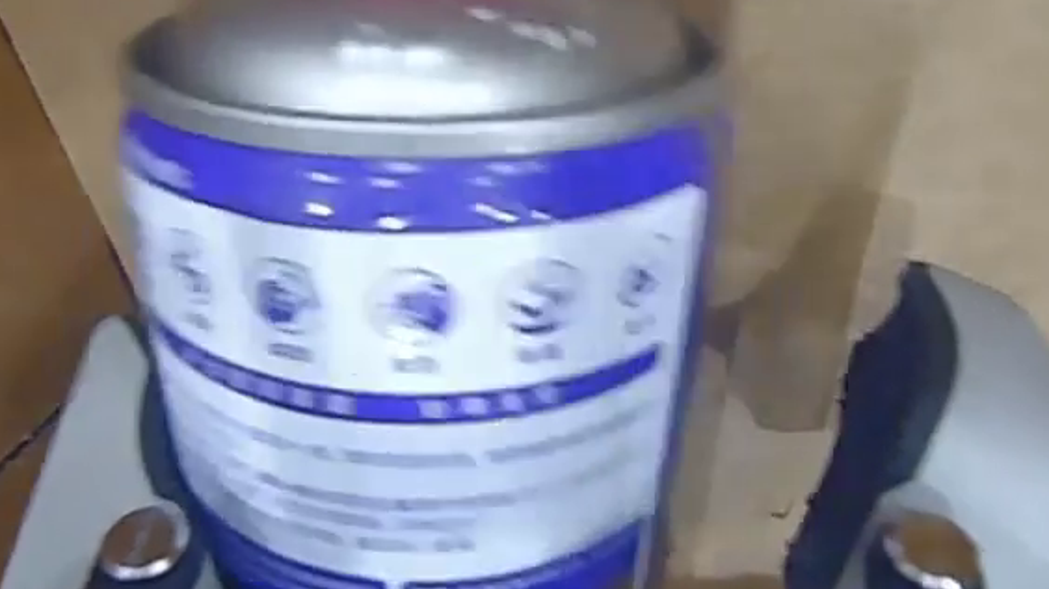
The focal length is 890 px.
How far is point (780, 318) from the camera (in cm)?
13.4
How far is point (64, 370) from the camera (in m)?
0.14
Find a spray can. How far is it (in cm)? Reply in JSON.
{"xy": [415, 157], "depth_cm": 6.5}
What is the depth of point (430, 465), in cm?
7.6
